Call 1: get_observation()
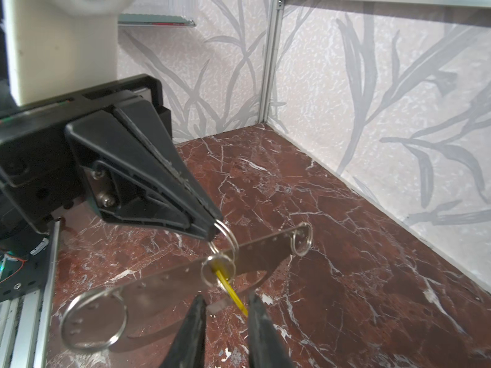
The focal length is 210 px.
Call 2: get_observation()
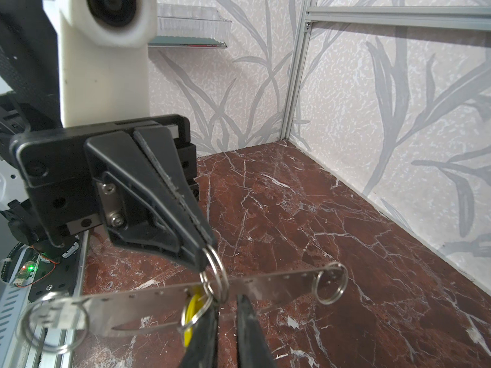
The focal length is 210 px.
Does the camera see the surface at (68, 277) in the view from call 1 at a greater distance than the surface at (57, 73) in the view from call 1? yes
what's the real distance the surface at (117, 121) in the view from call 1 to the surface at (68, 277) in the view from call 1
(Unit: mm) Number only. 418
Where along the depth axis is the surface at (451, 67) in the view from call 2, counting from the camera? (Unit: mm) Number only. 450
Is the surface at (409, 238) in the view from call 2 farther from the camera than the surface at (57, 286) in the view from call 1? yes
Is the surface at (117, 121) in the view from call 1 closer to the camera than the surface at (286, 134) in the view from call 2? yes
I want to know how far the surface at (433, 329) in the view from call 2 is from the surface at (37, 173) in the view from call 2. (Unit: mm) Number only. 551
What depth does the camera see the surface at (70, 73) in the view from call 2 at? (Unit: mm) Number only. 94
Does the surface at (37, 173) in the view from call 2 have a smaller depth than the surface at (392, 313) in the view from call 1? yes
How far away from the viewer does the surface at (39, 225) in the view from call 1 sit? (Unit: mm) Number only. 106
